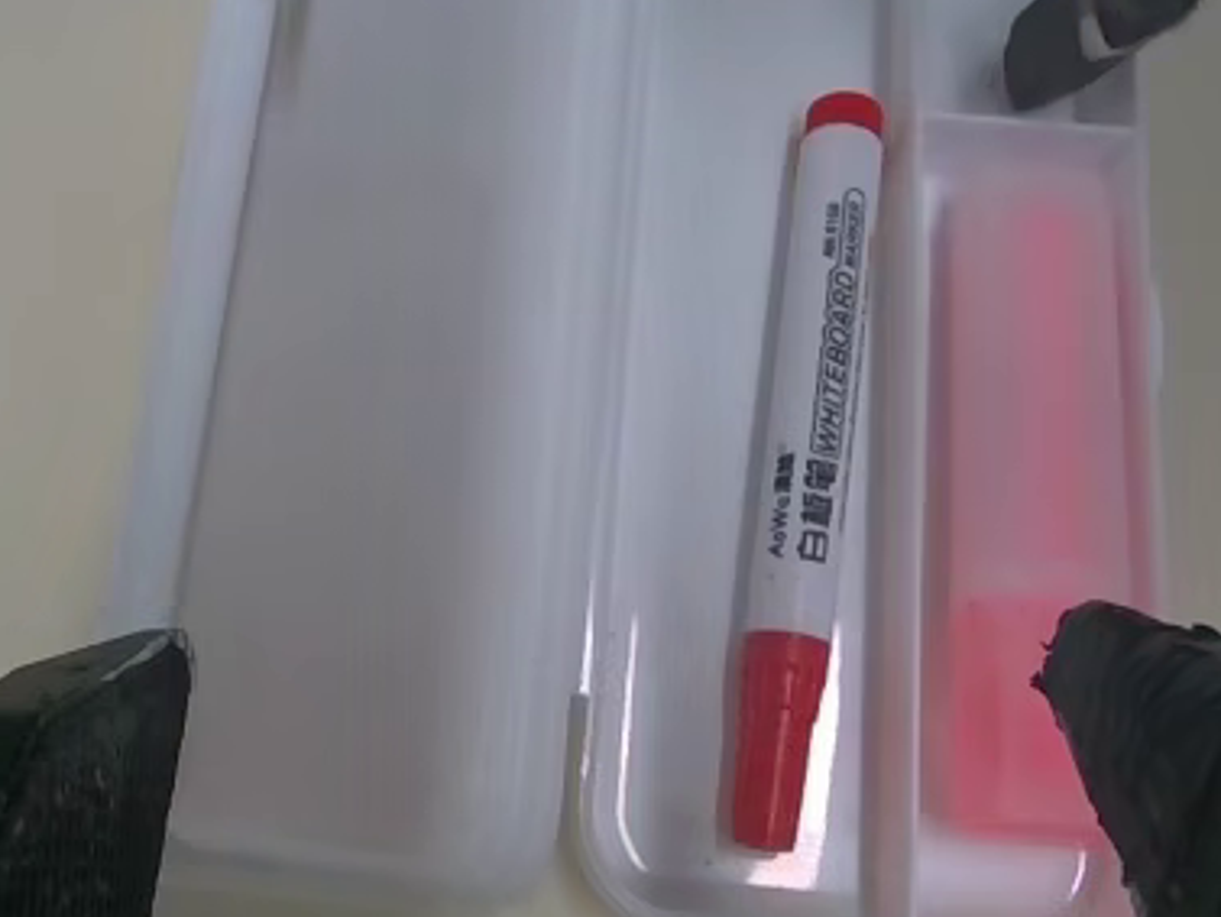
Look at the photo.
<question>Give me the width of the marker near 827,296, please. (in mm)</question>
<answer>~14 millimeters</answer>
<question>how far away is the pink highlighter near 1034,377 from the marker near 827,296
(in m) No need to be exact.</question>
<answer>~0.04 meters</answer>
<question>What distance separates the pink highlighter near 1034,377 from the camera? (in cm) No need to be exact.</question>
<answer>~21 centimeters</answer>
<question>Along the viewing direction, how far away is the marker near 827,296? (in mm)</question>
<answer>~207 millimeters</answer>
